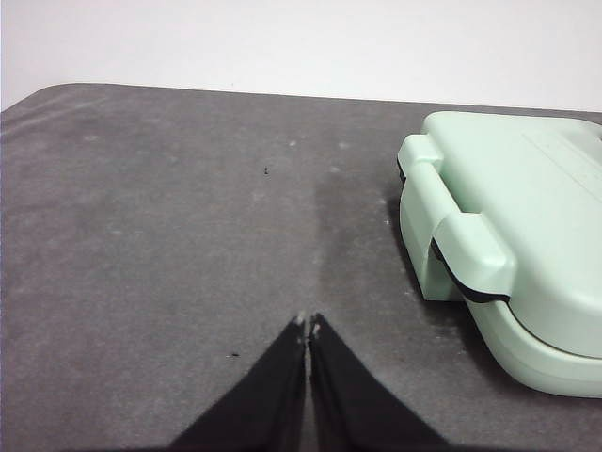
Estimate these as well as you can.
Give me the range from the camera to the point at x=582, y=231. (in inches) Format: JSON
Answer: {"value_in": 8.9}
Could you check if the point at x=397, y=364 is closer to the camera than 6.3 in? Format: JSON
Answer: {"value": false}
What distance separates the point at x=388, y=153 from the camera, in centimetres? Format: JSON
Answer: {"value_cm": 51.7}
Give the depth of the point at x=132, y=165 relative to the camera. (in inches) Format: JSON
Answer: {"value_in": 17.6}
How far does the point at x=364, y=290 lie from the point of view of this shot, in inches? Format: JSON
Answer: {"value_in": 12.2}
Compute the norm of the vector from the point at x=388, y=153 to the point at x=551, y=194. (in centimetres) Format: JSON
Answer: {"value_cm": 27.0}
